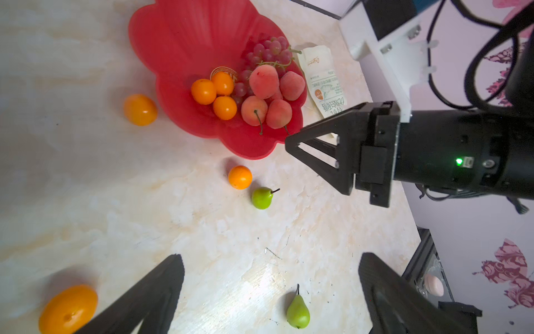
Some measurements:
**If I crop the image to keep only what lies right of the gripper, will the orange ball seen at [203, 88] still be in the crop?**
no

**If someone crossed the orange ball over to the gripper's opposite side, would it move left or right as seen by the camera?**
right

